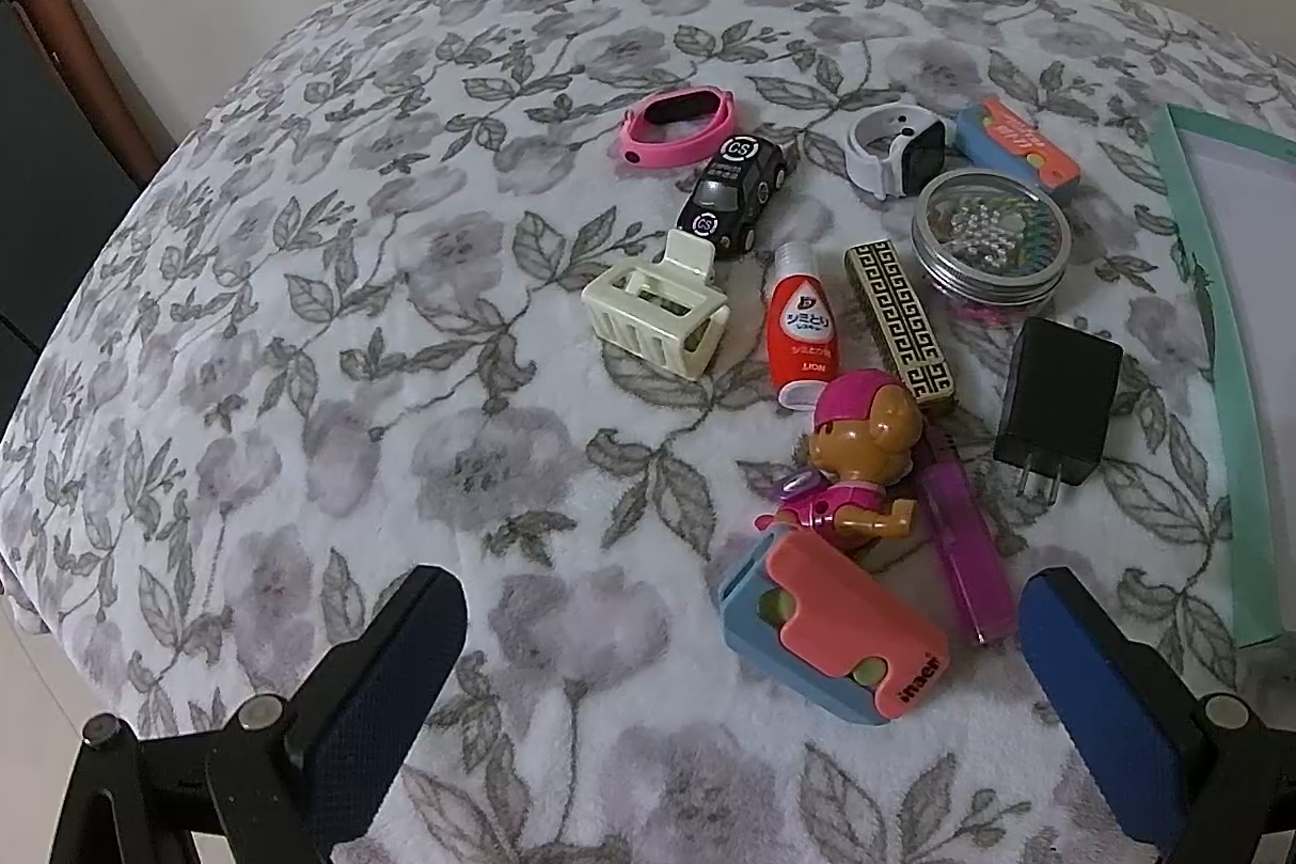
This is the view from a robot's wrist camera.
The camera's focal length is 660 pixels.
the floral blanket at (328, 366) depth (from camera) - 11.4 inches.
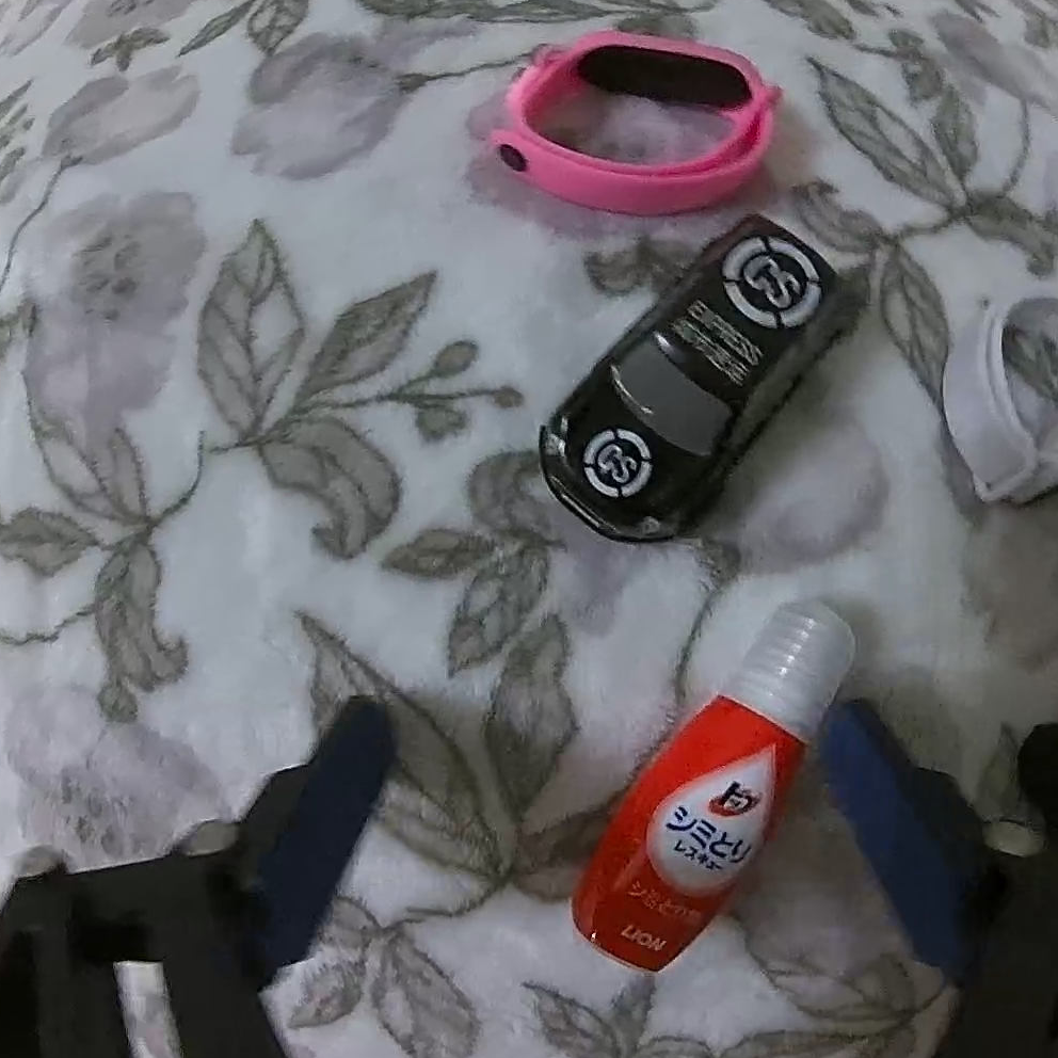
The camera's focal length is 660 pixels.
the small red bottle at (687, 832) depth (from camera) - 4.1 inches.
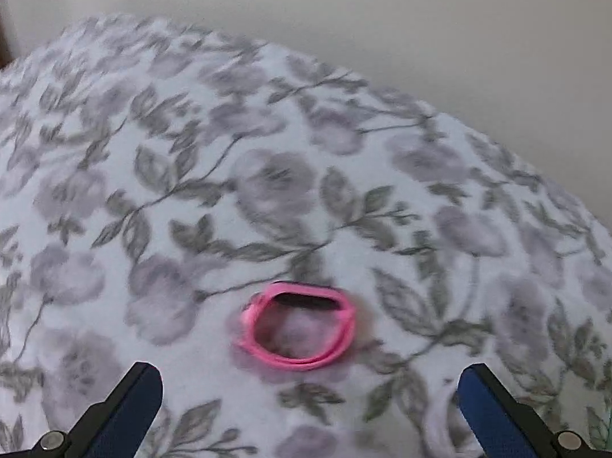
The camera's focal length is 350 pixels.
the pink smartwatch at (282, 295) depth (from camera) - 7.9 inches.
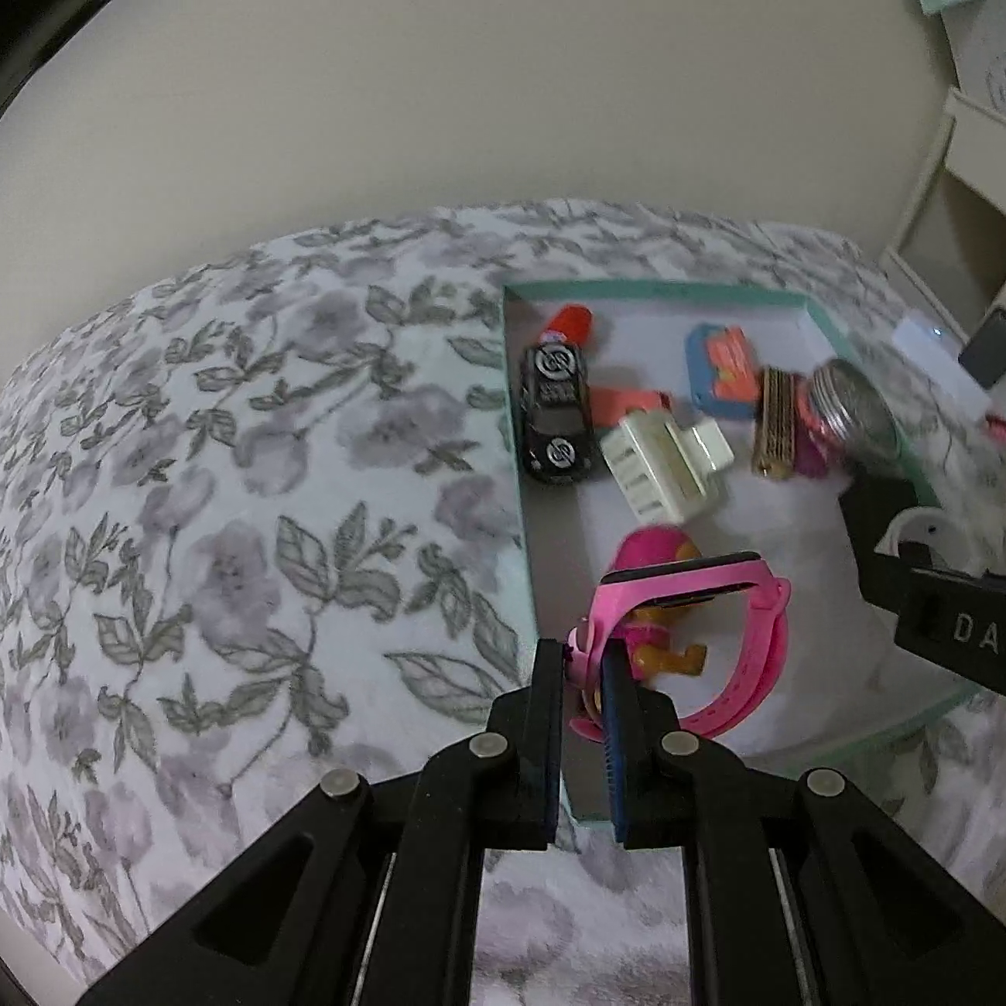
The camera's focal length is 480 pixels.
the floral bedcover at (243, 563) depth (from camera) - 8.0 inches.
